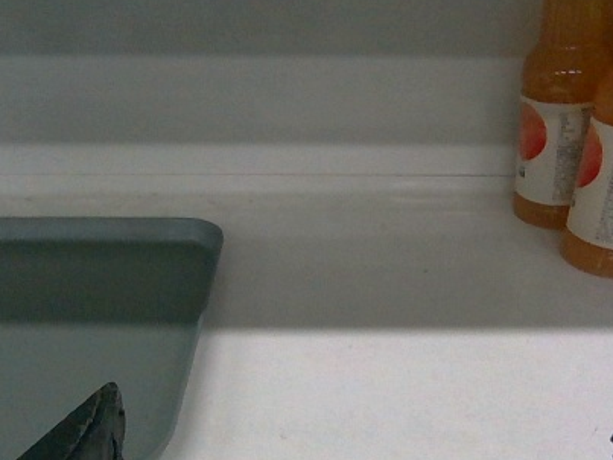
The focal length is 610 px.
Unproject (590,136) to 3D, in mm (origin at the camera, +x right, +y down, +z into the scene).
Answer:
(191, -63, 409)

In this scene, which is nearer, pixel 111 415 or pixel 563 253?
pixel 111 415

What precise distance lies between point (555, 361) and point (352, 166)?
0.874 ft

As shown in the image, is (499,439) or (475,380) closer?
(499,439)

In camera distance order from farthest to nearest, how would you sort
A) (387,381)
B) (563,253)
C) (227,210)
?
1. (227,210)
2. (563,253)
3. (387,381)

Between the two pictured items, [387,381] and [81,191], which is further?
[81,191]

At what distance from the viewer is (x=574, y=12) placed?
1.403 feet

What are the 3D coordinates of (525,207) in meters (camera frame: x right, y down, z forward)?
(0.180, -0.018, 0.500)

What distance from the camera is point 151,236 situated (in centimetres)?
47.0

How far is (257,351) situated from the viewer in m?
0.35

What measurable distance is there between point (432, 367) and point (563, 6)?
0.27 m

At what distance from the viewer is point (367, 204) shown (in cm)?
53.7

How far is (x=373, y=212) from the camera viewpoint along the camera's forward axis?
1.724 feet

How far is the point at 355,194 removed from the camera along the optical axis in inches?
21.92

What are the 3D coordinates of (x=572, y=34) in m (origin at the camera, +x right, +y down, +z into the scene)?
(0.188, -0.138, 0.432)

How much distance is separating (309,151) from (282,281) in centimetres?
16.1

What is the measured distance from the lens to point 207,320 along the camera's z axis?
383 millimetres

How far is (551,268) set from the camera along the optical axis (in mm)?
440

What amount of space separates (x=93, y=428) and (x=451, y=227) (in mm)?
441

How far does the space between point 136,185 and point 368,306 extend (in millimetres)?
269

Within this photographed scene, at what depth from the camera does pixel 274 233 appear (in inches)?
19.38

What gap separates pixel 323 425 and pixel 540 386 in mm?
124

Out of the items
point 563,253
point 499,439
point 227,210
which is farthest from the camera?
point 227,210
